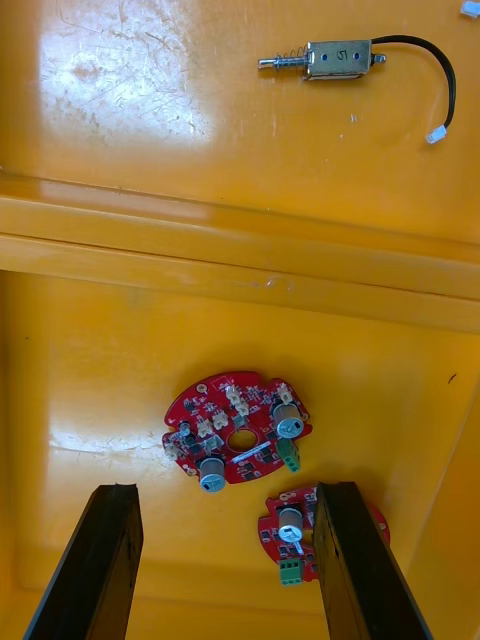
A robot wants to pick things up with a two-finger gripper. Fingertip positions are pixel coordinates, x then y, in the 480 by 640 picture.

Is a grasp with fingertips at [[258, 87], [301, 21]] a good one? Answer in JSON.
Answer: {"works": true}

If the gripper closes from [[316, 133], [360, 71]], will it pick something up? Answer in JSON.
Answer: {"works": false, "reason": "finger_hits_object"}

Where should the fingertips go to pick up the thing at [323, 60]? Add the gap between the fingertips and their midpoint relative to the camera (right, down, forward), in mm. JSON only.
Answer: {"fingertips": [[309, 104], [312, 23]], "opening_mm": 36, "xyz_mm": [40, -122, 194]}

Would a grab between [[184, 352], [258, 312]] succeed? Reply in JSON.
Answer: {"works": false, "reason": "misses"}

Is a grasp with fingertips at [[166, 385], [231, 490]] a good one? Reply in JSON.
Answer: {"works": true}

